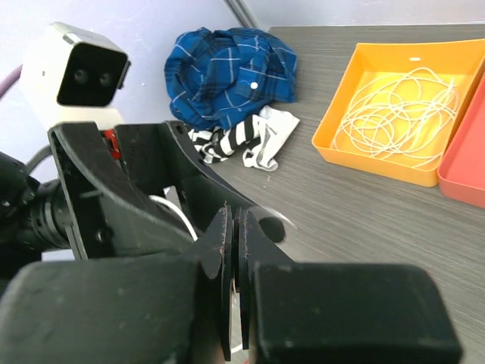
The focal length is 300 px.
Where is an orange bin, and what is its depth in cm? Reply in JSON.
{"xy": [455, 61], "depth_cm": 42.8}
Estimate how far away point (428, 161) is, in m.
0.416
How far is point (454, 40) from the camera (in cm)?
47.7
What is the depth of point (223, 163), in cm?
64.5
